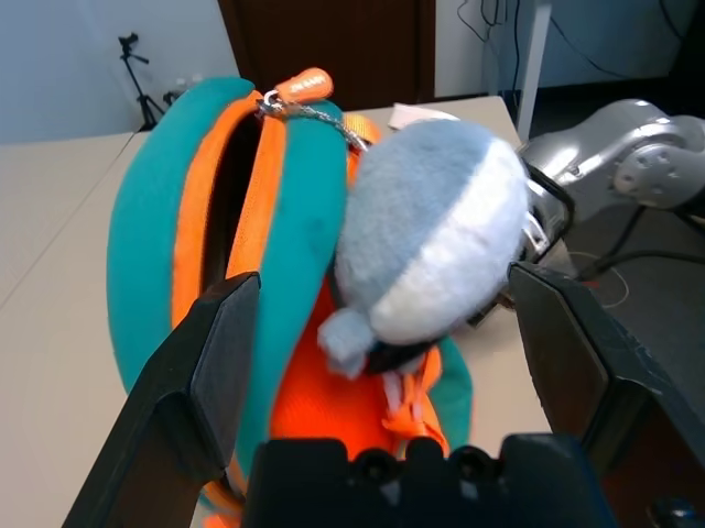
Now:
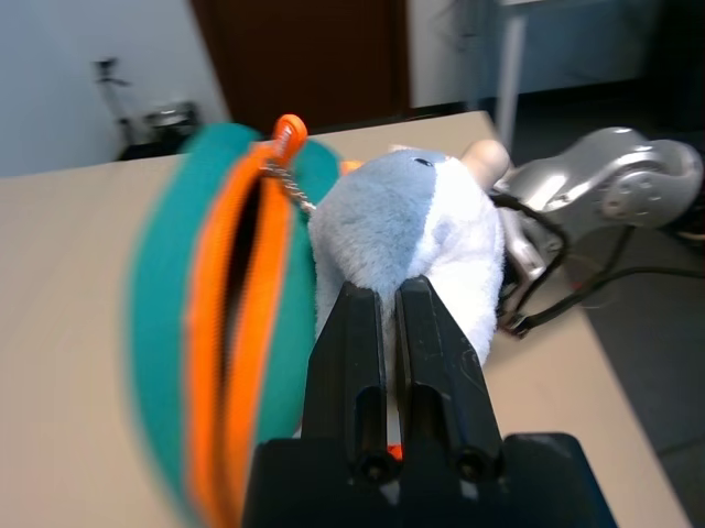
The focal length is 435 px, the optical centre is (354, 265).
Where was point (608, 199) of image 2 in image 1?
[622, 174]
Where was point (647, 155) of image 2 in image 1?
[666, 128]
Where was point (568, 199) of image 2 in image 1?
[579, 173]
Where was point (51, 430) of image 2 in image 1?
[47, 385]
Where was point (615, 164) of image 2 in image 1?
[632, 136]
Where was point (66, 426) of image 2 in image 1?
[63, 382]
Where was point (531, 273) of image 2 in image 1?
[536, 246]
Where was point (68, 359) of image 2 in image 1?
[69, 318]
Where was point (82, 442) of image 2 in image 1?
[76, 398]
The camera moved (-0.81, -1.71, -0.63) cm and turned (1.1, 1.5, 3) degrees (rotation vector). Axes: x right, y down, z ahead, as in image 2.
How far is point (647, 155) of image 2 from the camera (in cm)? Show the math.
Same point in image 1: (666, 128)
Lens distortion: small
Corrected for the turn = (666, 128) rotated by (-1.1, -1.5, -3) degrees = (640, 124)
Shift in y = 124 − 155 = -31 px
Pixels from centre = 124 − 265 = -141 px
Depth = (focal length × move down − pixels from centre × move ahead) ÷ shift = (435 × (-1.71) − (-141) × (-0.63)) ÷ (-31) = (-743.85 − 88.83) ÷ (-31) = -832.68 ÷ (-31) = 26.9 cm
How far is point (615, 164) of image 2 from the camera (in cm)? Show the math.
Same point in image 1: (632, 136)
Lens distortion: small
Corrected for the turn = (632, 136) rotated by (-1.1, -1.5, -3) degrees = (608, 133)
Shift in y = 133 − 164 = -31 px
Pixels from centre = 133 − 265 = -132 px
Depth = (focal length × move down − pixels from centre × move ahead) ÷ shift = (435 × (-1.71) − (-132) × (-0.63)) ÷ (-31) = (-743.85 − 83.16) ÷ (-31) = -827.01 ÷ (-31) = 26.7 cm
